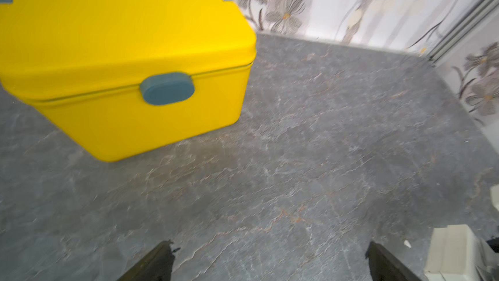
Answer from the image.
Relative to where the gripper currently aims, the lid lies 145 millimetres to the left and 92 millimetres up.
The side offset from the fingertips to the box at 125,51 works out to 118 millimetres to the left.
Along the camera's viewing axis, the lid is 159 millimetres out.
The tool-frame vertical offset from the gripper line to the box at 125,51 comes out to 77 millimetres up.
